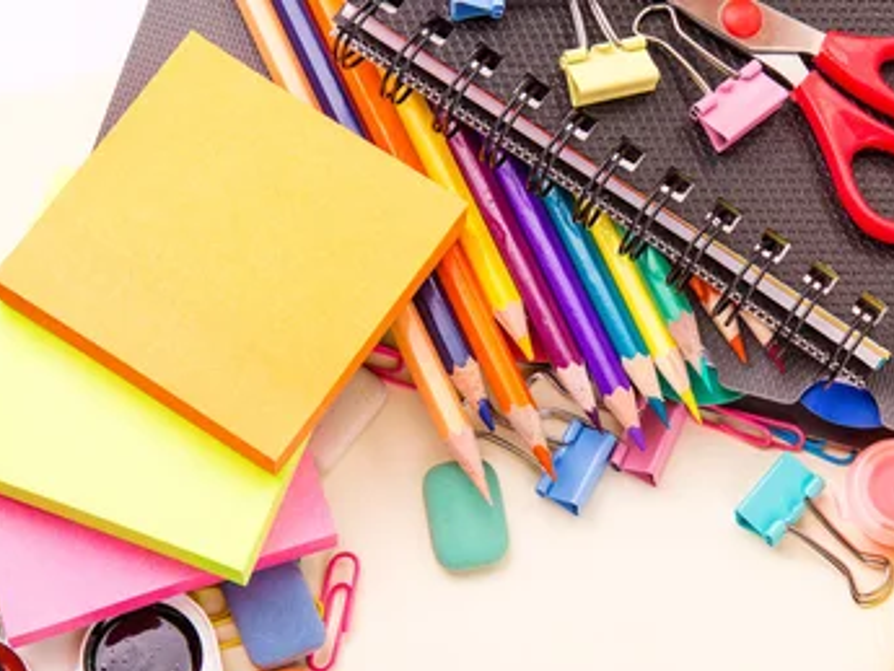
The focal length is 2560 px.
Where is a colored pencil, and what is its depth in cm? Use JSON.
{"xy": [571, 299], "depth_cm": 60.4}
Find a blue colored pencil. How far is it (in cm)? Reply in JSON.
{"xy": [605, 299], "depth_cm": 60.5}
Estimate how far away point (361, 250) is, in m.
0.593
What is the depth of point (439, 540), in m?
0.606
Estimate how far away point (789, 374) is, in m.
0.612
